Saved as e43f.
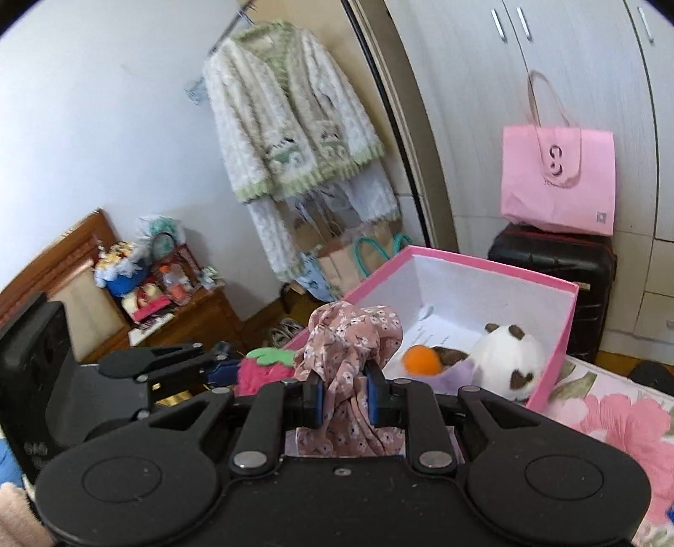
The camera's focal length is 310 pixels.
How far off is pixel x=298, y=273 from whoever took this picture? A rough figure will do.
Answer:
118 cm
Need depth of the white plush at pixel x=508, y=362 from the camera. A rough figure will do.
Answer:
24 cm
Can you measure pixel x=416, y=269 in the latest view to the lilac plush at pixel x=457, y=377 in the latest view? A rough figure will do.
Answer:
17 cm
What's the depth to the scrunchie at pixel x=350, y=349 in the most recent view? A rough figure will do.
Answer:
13 cm
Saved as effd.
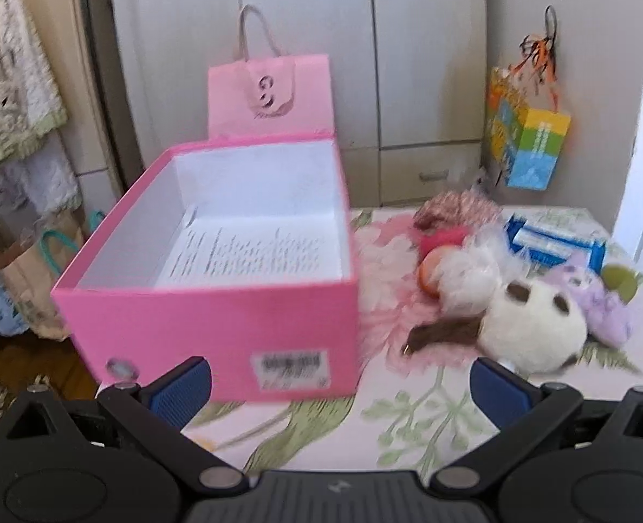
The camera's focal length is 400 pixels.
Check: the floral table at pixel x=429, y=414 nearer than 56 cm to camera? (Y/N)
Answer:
Y
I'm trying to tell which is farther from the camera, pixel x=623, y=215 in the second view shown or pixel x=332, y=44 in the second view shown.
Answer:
pixel x=332, y=44 in the second view shown
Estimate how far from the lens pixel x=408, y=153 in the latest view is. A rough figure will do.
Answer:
119 cm
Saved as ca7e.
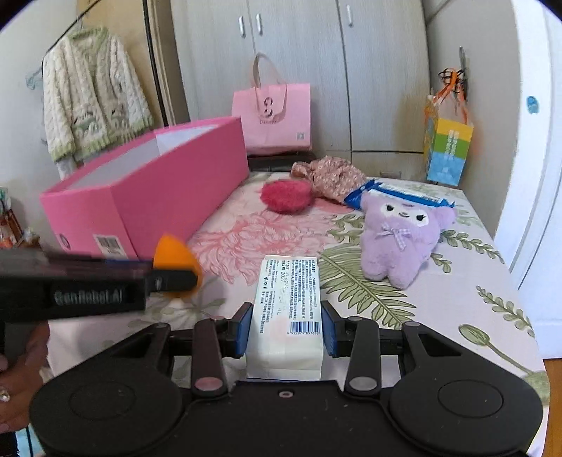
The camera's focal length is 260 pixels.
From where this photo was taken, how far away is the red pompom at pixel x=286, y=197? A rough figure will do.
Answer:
31 cm
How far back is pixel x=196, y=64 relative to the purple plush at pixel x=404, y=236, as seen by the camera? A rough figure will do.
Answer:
67 cm
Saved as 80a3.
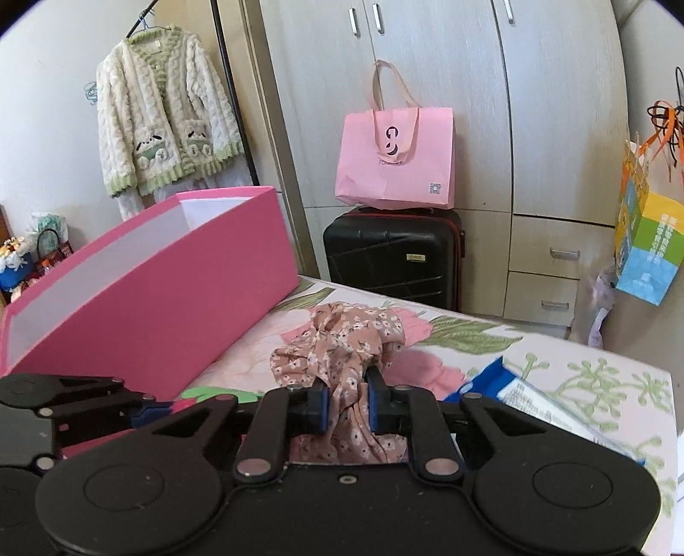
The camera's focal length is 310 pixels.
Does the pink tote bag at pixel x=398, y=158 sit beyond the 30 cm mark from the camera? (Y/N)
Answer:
Y
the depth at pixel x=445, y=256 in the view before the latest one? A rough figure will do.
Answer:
23 cm
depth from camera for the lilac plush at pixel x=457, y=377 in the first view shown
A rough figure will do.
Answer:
24 cm
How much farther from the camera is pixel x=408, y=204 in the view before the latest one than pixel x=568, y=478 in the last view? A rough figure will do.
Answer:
20 cm
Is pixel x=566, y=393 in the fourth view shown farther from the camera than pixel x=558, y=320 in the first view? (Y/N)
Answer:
N
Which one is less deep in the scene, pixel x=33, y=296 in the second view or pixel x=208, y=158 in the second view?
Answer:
pixel x=208, y=158 in the second view
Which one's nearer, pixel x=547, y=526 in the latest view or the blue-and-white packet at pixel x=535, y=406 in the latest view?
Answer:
pixel x=547, y=526 in the latest view
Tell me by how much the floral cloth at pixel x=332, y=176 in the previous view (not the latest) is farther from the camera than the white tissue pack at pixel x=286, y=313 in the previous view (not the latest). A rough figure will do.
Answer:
20 cm
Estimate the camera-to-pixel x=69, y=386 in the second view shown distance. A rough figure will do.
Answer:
112 cm
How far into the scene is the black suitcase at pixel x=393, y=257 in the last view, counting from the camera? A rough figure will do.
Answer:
78 cm
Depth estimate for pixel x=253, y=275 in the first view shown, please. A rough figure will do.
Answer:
167 cm
